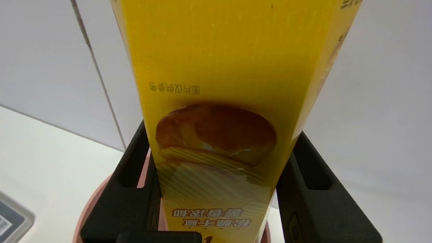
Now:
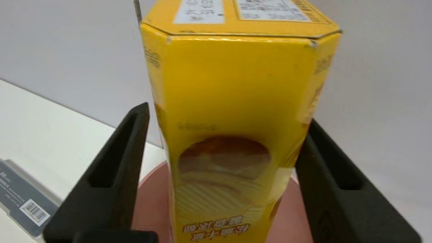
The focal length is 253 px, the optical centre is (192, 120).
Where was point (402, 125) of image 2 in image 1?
[314, 124]
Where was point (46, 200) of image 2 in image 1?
[9, 209]
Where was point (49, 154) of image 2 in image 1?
[14, 164]
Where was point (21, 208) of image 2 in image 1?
out of view
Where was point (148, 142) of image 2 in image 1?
[109, 146]
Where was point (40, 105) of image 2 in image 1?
[5, 117]
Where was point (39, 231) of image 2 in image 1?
[3, 239]
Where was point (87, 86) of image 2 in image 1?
[48, 97]
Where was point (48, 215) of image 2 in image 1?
[10, 223]
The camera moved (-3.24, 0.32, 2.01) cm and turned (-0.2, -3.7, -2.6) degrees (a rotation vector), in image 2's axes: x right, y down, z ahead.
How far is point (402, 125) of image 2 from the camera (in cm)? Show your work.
Match in image 1: (314, 124)
Lens distortion: small
Without the rotation = (314, 124) rotated by (0.2, 3.7, 2.6) degrees = (334, 129)
Disparity in x = 334 - 402 = -68 px
Pixels from centre = 334 - 192 = 142 px
Depth = (focal length * move right - pixels from centre * move ahead) / disparity = (253 * (-3.24) - 142 * 2.01) / (-68) = (-819.72 - 285.42) / (-68) = -1105.14 / (-68) = 16.3 cm
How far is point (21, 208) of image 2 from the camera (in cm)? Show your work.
Match in image 1: out of view, so can't triangulate
Estimated depth: about 26.9 cm
